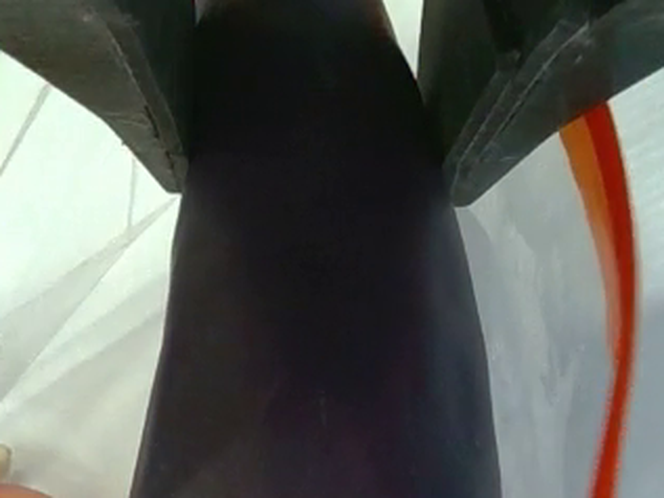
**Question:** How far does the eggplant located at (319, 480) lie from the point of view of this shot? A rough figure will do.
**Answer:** roughly 10cm

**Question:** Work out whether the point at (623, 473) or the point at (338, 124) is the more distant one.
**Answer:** the point at (623, 473)

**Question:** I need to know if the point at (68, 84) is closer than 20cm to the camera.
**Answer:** yes

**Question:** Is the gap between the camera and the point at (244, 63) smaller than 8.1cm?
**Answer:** no

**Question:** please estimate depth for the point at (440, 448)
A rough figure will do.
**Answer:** roughly 11cm

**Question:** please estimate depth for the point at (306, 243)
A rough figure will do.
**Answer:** roughly 11cm

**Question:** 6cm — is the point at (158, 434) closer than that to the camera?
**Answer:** no

